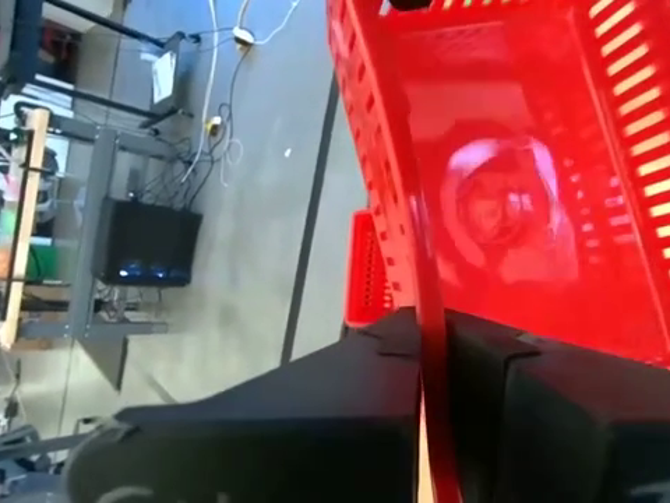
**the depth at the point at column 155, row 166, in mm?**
Depth: 2971 mm.

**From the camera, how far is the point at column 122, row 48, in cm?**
The point at column 122, row 48 sits about 370.6 cm away.

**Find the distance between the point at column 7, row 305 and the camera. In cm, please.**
The depth is 232.6 cm.

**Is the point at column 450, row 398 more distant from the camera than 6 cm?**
yep

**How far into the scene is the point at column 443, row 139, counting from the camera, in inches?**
Looks like 10.1 in.

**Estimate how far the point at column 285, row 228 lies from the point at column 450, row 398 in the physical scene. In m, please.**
It's about 1.984 m.

